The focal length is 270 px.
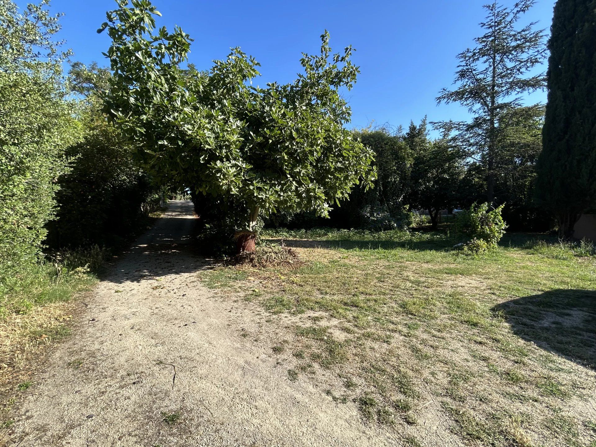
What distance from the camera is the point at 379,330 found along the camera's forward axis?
3.41 meters

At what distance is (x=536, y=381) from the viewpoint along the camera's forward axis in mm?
2414

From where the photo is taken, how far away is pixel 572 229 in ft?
36.5

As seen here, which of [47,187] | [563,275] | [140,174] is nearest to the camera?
[47,187]

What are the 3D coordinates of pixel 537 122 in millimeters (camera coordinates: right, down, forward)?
(13657, -5762, 15203)

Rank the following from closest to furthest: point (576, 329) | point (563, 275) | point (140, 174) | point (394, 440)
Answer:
1. point (394, 440)
2. point (576, 329)
3. point (563, 275)
4. point (140, 174)

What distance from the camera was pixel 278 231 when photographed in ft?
43.7

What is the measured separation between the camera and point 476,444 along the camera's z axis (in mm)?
1822

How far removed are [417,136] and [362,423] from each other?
59.8ft

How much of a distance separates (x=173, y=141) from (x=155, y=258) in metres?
4.27

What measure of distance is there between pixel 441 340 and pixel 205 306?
3431 millimetres

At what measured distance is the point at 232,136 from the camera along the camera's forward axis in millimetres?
5195

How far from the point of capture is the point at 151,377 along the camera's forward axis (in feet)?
8.37

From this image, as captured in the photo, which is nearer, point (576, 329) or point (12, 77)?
point (576, 329)

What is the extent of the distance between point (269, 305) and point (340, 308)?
3.69ft

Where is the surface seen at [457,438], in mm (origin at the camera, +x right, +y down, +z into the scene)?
(1124, 1516, 1880)

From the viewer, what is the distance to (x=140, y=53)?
4680 mm

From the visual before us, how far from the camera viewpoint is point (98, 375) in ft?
8.51

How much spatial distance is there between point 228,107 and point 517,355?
19.9ft

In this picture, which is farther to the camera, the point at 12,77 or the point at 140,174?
the point at 140,174

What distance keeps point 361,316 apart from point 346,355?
1054 millimetres

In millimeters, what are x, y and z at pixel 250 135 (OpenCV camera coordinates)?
(-1074, -1965, 5973)

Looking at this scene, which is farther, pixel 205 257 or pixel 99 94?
pixel 205 257
